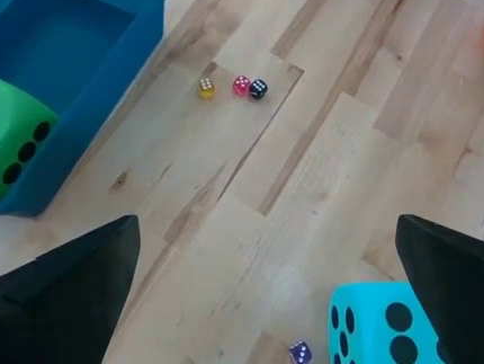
**In standard image pixel coordinates, would the check x(the teal die at column 381, row 330) > x(the tiny dice at column 207, row 89) pass? Format: JSON**
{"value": "yes"}

**If the robot kept only the right half of the image, would the teal die at column 381, row 330 still be visible? Format: JSON**
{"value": "yes"}

**If something struck the blue tray at column 45, row 21 on its left as seen in the photo, would the blue tray at column 45, row 21 move toward the middle or the edge of the frame? Format: JSON**
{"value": "the middle"}

